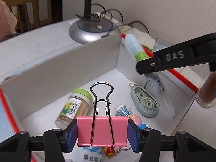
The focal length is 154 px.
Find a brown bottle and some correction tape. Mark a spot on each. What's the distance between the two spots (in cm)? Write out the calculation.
Brown bottle: at (209, 90), depth ≈ 32.6 cm
Correction tape: at (145, 101), depth ≈ 33.0 cm
Gap in the image plane ≈ 18.3 cm
Depth gap = 33.0 − 32.6 = 0.4 cm
Distance = √(gap in the image plane² + depth gap²) = √(18.3² + 0.4²) = 18.3 cm
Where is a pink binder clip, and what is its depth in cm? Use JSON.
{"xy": [102, 132], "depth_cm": 13.8}
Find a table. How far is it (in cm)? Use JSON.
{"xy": [1, 64], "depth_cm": 38.3}
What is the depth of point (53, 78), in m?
0.280
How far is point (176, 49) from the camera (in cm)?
10.8
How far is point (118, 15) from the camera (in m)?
0.663
